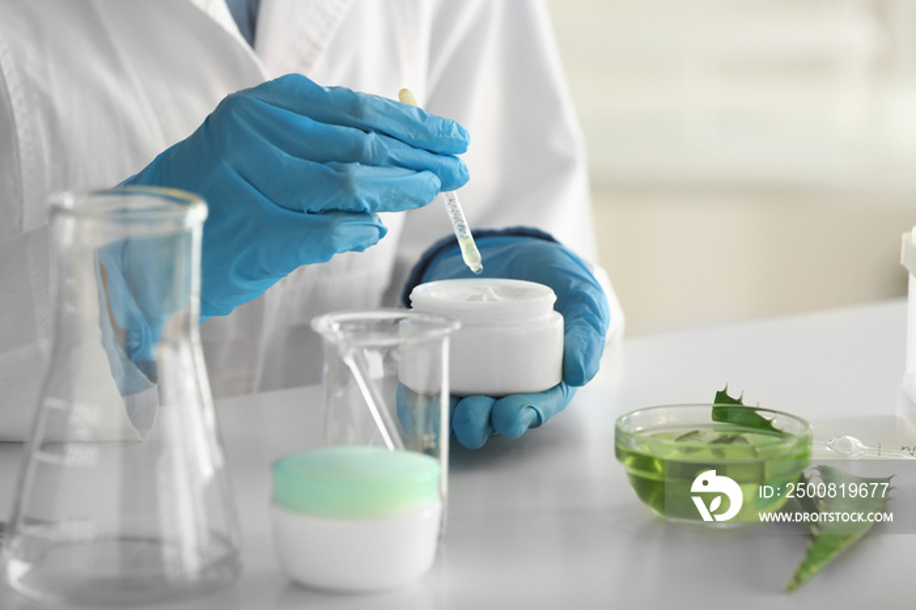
### Need the farther of the white cosmetic jar located at x=497, y=334 and the spot at x=182, y=93 from the camera.
the spot at x=182, y=93

### In terms of depth, which comes first from the camera: the spot at x=254, y=71 or the white jar of cream located at x=356, y=517?
the white jar of cream located at x=356, y=517

### How far is the blue latex glove located at x=302, y=179 from where the picture was taken?
65.5 cm

### The spot at x=124, y=340 nearer to the lens than the spot at x=520, y=486? (Y/N)
Y

